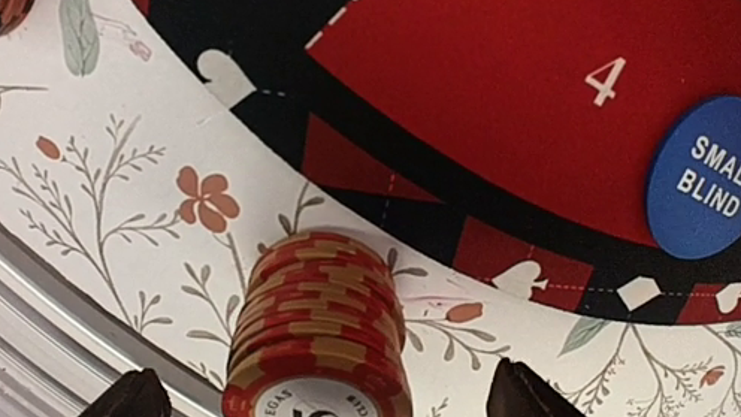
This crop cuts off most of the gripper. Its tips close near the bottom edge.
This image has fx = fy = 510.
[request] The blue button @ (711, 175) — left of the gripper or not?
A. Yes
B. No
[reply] B. No
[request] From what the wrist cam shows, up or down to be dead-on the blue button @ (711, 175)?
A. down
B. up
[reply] B. up
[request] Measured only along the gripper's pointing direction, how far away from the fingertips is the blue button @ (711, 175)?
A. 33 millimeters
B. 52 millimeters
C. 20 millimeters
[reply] A. 33 millimeters
